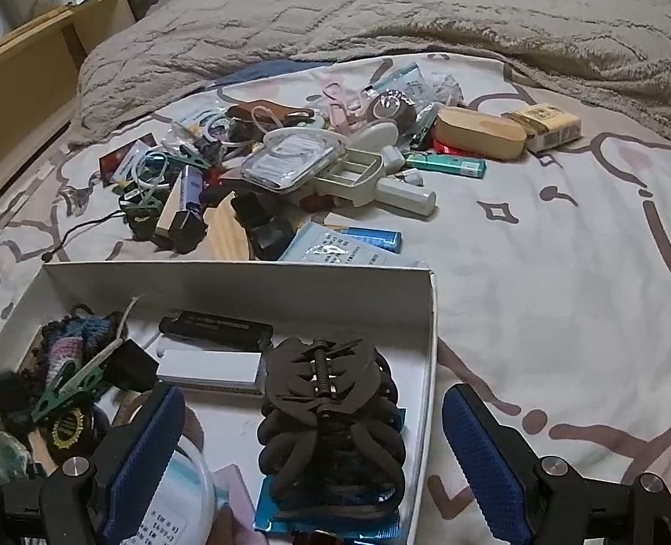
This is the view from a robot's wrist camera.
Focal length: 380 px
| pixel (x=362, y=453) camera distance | 12.9cm. |
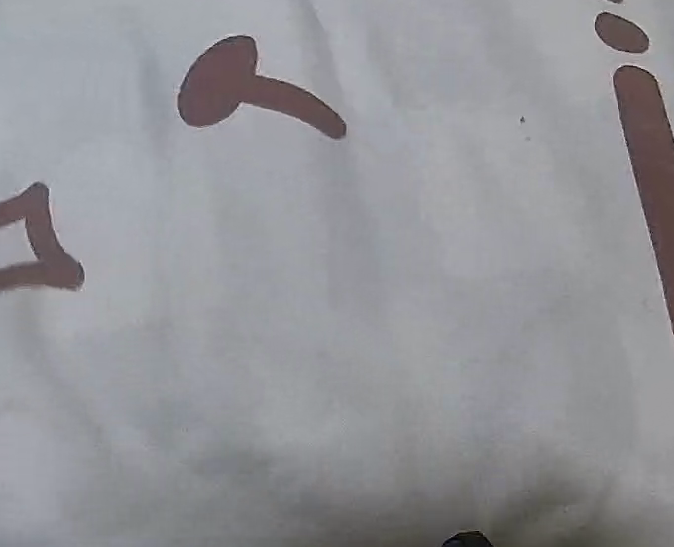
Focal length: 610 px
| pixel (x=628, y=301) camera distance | 11.9cm. |
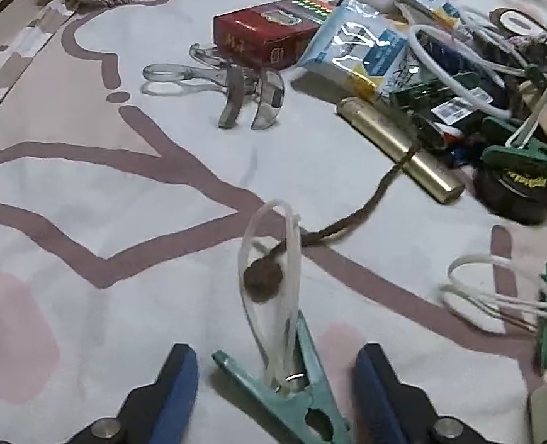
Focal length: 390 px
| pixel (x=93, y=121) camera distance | 18.6cm. |
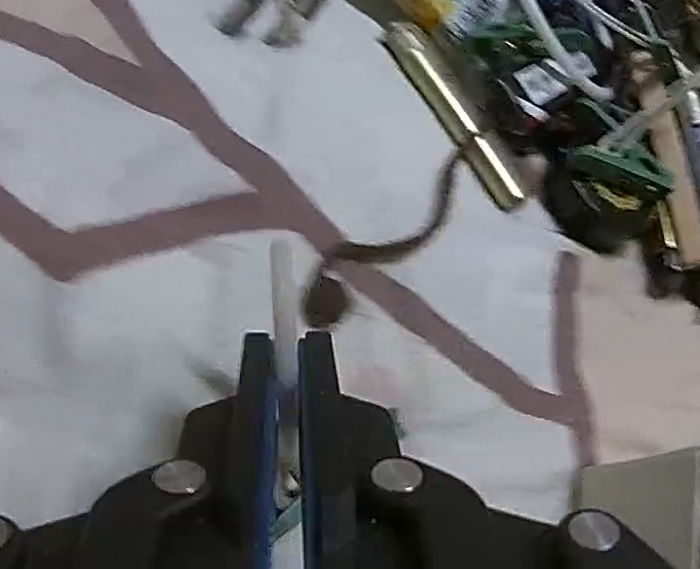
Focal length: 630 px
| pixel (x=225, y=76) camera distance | 18.2cm. |
